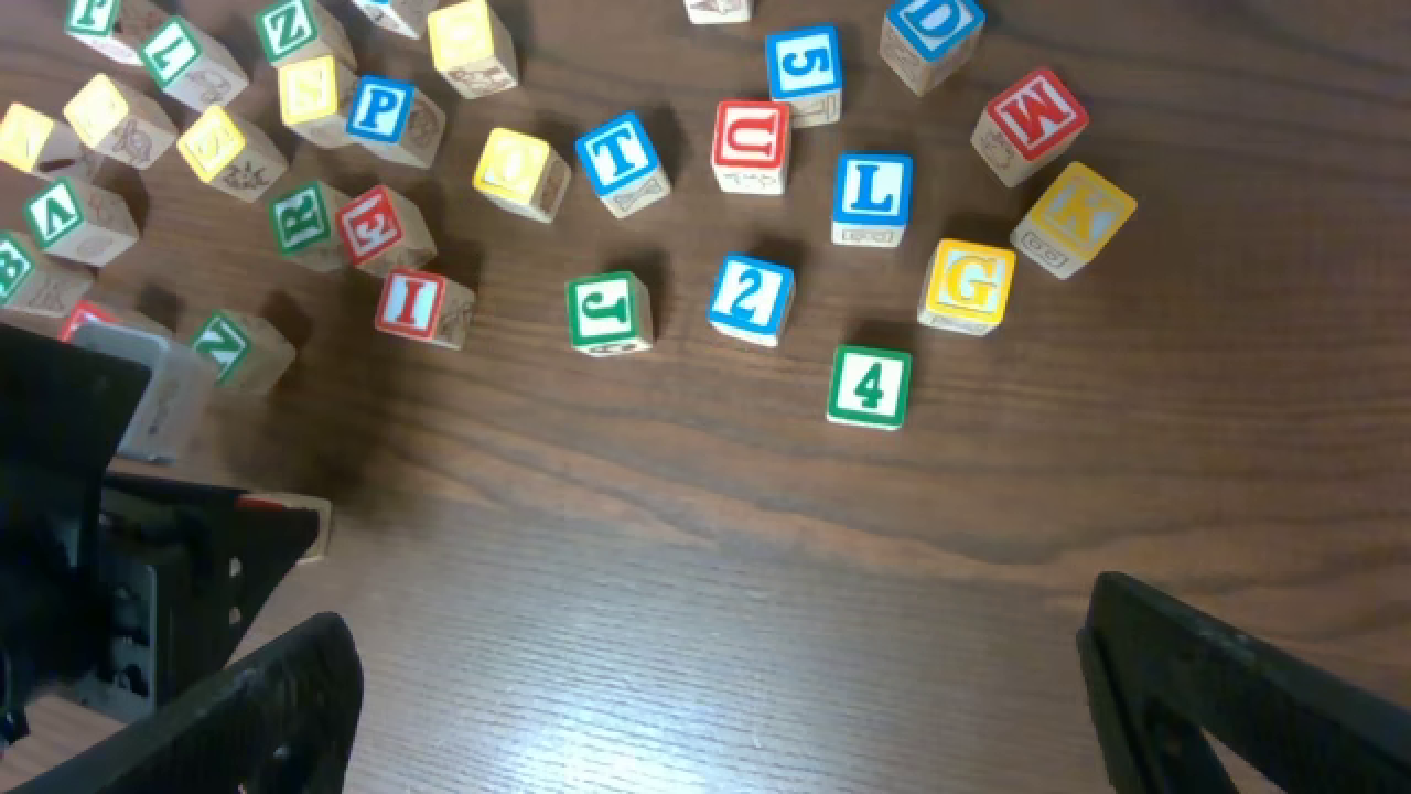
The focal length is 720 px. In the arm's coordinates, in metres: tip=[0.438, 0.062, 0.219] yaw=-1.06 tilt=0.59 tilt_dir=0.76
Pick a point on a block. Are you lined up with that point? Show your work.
Block: at (1085, 208)
Going straight down, the gripper lands at: (781, 545)
Offset right in the image ≈ 0.121 m
Offset up in the image ≈ 0.134 m
Image right, in the arm's axes = (cos(yaw), sin(yaw)) = (cos(-1.06), sin(-1.06)) = (0.489, -0.872)
Image up, in the arm's axes = (-sin(yaw), cos(yaw)) = (0.872, 0.489)
Move = offset right · image right + offset up · image up = 0.121 · (0.489, -0.872) + 0.134 · (0.872, 0.489) = (0.176, -0.040) m
New position = tip + move = (0.438, 0.062) + (0.176, -0.040) = (0.614, 0.022) m
Distance to move = √(0.176² + (-0.040)²) = 0.180 m
Lined up (within 0.02 m)? 0.180 ≥ 0.02, so no
